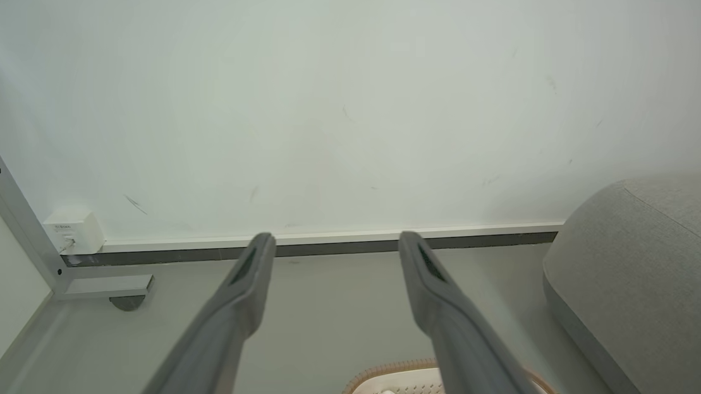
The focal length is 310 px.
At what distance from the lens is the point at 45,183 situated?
612 mm

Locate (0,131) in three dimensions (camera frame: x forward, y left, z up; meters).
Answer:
(0.545, 0.696, 0.135)

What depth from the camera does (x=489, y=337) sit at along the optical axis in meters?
0.07

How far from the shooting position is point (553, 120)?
722 mm

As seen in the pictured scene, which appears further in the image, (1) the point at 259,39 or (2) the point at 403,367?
(1) the point at 259,39

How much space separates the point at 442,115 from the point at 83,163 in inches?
30.16

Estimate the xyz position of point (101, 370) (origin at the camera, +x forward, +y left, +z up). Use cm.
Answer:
(51.0, 46.5, -32.5)

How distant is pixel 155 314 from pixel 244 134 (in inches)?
17.25

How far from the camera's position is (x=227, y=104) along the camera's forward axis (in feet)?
1.96

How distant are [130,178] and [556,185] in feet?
3.38

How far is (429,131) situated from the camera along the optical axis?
0.69 meters

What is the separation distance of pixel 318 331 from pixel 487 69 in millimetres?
634

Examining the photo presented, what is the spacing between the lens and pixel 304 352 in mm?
580

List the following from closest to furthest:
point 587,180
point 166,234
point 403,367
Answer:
point 403,367
point 166,234
point 587,180

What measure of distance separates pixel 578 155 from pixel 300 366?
0.81 m

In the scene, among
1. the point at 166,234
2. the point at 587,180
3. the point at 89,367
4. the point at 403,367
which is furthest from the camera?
the point at 587,180

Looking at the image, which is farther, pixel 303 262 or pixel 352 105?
pixel 303 262

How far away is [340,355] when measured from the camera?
58.1 centimetres

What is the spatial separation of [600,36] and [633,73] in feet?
0.44

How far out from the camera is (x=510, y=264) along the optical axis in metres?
0.84

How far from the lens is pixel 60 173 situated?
609 mm

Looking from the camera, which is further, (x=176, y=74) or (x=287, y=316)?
(x=287, y=316)

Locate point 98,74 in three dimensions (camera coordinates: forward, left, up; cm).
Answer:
(53.3, 46.0, 22.6)
